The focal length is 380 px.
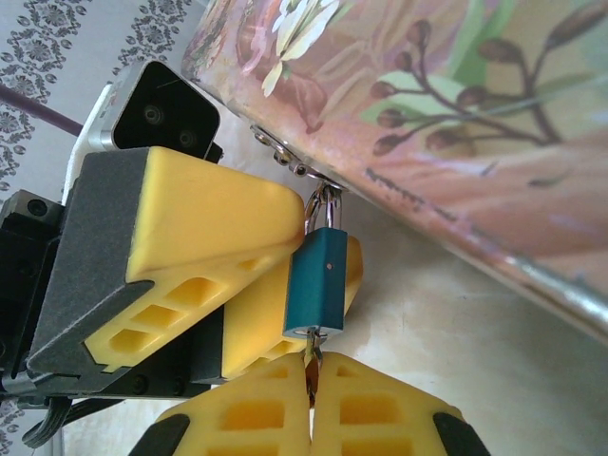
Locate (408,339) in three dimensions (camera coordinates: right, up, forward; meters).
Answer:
(0.037, -0.038, 0.133)

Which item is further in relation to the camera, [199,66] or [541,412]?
[199,66]

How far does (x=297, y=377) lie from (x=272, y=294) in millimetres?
53

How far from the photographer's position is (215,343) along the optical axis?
13.7 cm

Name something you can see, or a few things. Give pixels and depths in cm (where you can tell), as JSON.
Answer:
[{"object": "padlock", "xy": [320, 280], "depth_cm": 8.9}, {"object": "key", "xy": [310, 353], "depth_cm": 8.7}, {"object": "pink tin", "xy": [457, 114]}]

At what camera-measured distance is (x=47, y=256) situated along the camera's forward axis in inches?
4.45

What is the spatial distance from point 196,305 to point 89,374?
0.036m

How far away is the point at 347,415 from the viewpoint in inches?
2.81

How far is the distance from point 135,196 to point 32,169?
621 millimetres

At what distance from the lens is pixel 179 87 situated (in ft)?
0.528

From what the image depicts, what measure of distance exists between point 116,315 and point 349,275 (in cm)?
6.2

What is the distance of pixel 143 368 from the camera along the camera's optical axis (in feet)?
0.415

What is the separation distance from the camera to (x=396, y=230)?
0.154m

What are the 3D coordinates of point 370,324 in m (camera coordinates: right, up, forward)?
(0.026, -0.037, 0.149)

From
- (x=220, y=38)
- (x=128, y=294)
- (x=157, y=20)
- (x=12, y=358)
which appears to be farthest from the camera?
(x=157, y=20)

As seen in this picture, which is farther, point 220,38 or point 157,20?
point 157,20

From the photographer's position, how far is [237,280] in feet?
0.291

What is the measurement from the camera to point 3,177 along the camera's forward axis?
549mm
